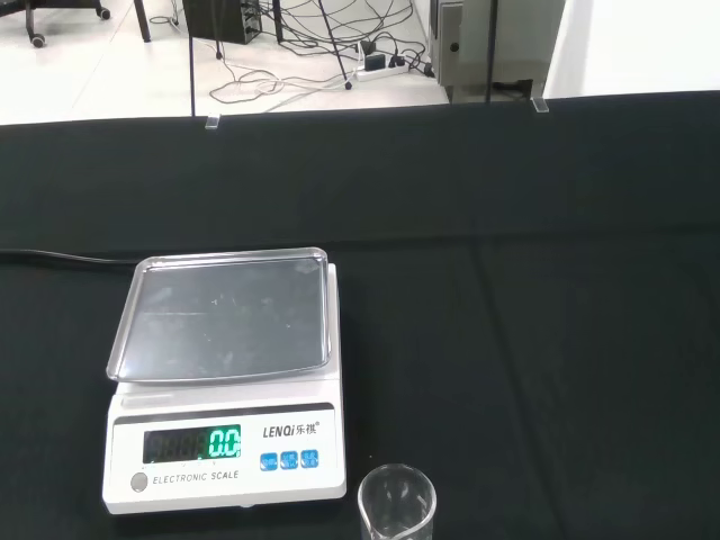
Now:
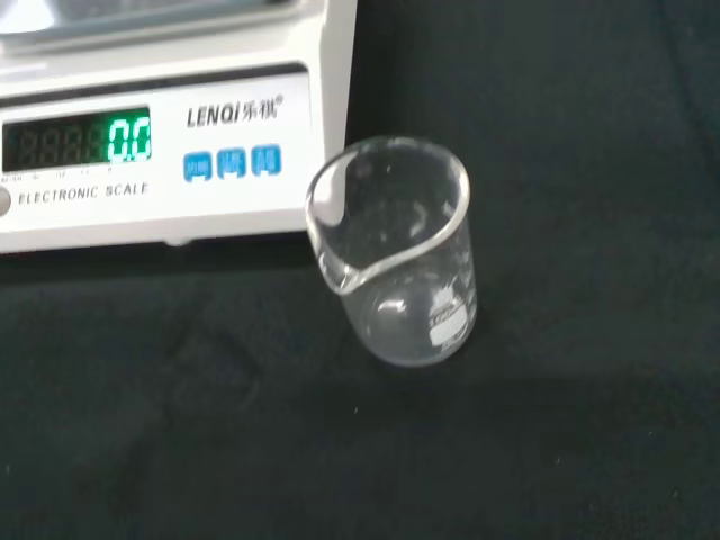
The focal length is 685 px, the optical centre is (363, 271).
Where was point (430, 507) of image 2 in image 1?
out of view
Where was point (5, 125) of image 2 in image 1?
[145, 432]
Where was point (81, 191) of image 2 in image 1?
[195, 476]
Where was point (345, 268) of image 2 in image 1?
[382, 536]
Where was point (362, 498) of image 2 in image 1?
out of view
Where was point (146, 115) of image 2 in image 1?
[236, 428]
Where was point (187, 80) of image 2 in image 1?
[262, 409]
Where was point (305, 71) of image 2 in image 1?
[332, 408]
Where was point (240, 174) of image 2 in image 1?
[294, 467]
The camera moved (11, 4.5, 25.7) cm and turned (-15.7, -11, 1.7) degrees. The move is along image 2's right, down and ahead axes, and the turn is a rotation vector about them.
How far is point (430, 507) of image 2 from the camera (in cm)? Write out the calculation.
Same point in image 1: out of view, so can't triangulate
Depth ≈ 23.5 cm
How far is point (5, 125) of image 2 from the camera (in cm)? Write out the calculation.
Same point in image 1: (145, 432)
Lens distortion: small
Corrected for the turn = (145, 432) rotated by (15.7, 11, -1.7) degrees = (289, 242)
Shift in x = 289 − 5 = 284 px
Pixels from centre = 289 − 363 = -74 px
Depth = (focal length × move right − pixels from centre × move ahead) ÷ shift = (685 × 11 − (-74) × 25.7) ÷ 284 = (7535 − (-1901.8)) ÷ 284 = 9436.8 ÷ 284 = 33.2 cm
